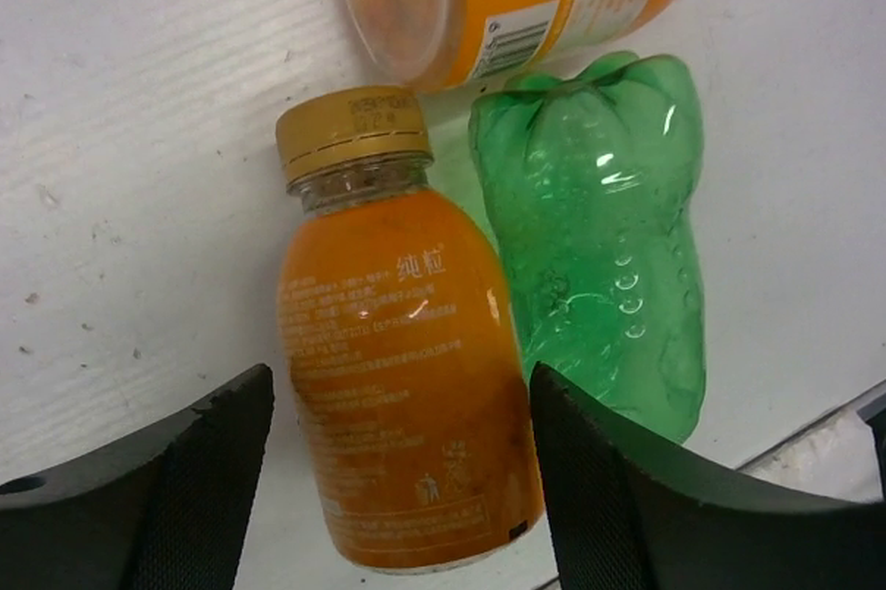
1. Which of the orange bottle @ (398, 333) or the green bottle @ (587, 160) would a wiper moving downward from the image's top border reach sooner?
The green bottle.
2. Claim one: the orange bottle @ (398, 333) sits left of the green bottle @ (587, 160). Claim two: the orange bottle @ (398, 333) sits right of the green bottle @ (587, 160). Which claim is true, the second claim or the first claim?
The first claim.
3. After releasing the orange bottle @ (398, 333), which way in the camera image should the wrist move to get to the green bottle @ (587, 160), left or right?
Right.
